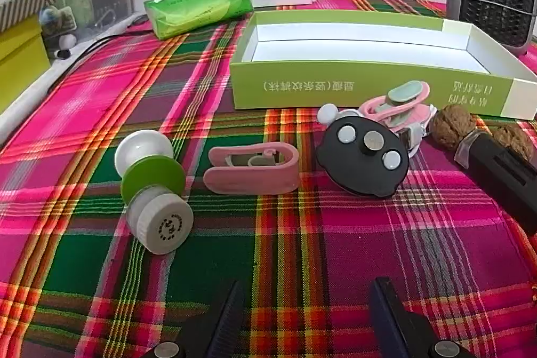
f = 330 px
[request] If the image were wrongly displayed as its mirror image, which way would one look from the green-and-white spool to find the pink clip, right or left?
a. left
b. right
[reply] a.
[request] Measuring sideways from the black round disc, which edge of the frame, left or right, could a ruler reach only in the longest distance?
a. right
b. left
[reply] b.
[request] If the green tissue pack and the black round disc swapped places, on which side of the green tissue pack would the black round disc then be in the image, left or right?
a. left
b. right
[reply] a.
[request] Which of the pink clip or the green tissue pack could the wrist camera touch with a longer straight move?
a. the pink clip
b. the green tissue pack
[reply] b.
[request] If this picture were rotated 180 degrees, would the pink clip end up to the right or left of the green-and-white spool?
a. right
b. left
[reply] b.
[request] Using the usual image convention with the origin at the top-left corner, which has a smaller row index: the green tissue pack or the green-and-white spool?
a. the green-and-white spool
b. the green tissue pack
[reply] b.
